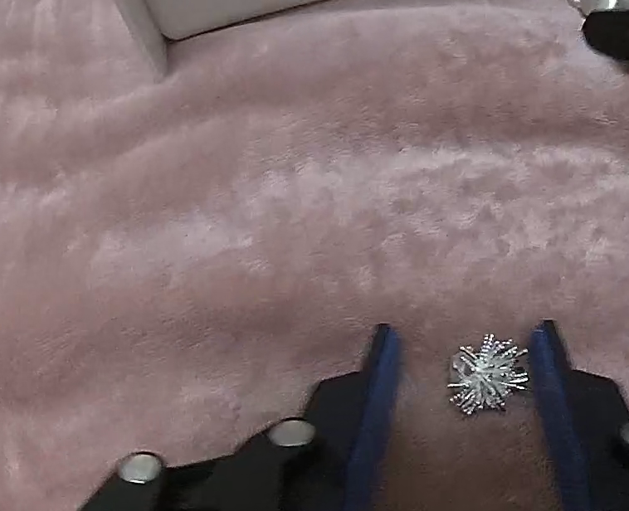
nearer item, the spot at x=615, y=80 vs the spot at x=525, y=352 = the spot at x=525, y=352
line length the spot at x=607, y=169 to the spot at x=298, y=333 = 99 mm
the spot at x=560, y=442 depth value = 81 mm
